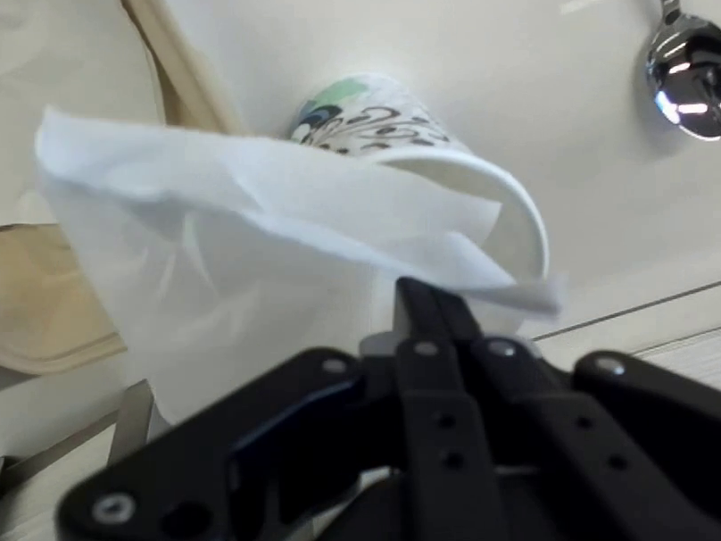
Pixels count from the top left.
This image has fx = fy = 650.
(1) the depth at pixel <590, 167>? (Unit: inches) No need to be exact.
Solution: 12
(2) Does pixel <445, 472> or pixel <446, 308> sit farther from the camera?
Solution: pixel <446, 308>
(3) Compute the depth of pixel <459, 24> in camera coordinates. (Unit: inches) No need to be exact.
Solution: 11
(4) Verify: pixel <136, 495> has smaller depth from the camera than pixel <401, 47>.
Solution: Yes
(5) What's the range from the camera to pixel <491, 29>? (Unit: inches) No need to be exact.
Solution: 11
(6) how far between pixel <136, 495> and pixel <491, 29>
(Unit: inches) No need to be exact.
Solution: 10
